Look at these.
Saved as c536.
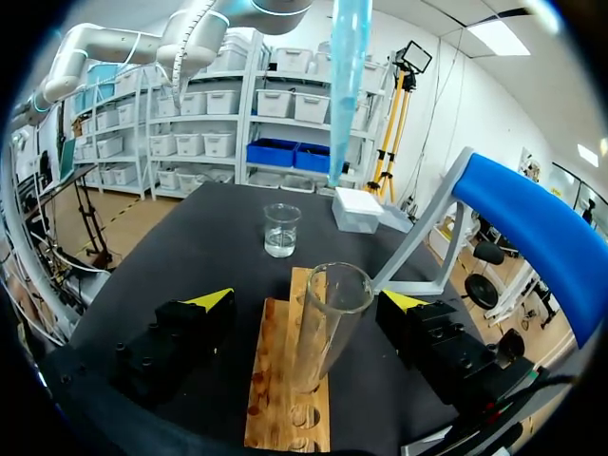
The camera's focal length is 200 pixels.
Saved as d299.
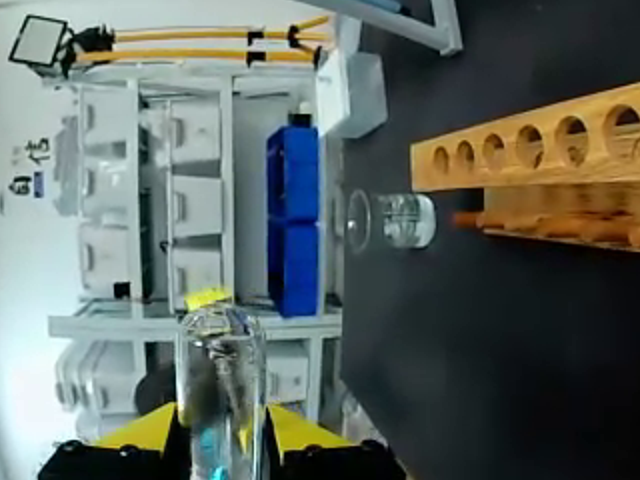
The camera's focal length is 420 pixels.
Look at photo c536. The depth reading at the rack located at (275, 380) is 15.3 centimeters.
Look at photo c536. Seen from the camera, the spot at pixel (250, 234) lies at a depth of 41.7 centimeters.
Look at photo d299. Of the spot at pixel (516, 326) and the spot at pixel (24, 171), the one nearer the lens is the spot at pixel (516, 326).
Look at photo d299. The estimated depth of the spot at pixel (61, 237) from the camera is 211.7 centimeters.
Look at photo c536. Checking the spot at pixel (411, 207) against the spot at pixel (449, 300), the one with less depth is the spot at pixel (449, 300).
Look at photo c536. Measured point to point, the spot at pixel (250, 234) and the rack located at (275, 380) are 31.0 centimeters apart.
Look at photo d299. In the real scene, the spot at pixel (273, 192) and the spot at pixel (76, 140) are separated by 117.8 centimeters, point to point.
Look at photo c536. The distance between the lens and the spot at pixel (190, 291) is 26.1 centimeters.
